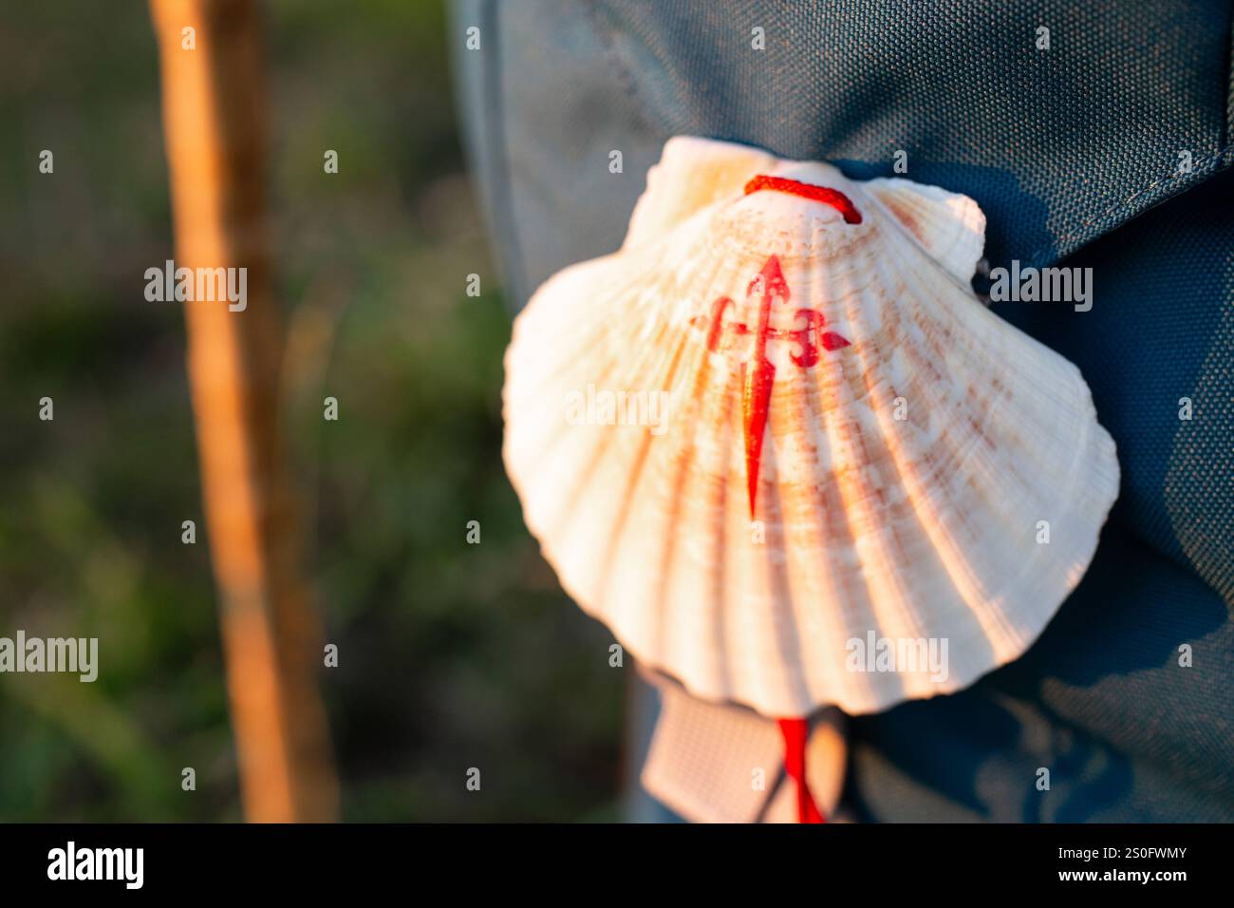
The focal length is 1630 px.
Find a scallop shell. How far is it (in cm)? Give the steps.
Location: (800, 439)
Endpoints: (543, 286), (1061, 596)
Apparent span = √((1061 − 543)² + (596 − 286)²) = 604 px
Real span ≈ 10.4 cm
Depth = focal length × real span / apparent span = 1630 × 10.4 / 604 = 28.1 cm
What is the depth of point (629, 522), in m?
0.295
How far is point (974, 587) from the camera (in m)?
0.283
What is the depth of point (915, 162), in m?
0.276
